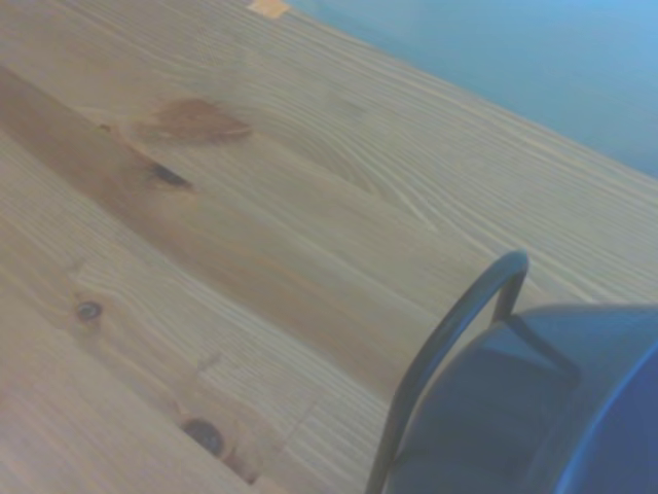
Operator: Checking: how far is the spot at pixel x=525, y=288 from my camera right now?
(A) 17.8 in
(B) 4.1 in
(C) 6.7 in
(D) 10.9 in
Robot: D
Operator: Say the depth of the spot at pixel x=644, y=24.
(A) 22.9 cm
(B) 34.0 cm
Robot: B
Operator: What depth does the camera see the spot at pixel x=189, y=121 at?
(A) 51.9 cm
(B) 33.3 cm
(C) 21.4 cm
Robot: B
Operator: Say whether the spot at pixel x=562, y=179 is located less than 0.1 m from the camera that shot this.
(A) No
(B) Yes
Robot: A
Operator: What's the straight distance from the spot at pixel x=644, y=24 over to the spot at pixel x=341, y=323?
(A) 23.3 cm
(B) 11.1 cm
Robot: A
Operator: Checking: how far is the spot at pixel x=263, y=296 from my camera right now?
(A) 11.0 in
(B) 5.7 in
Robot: A
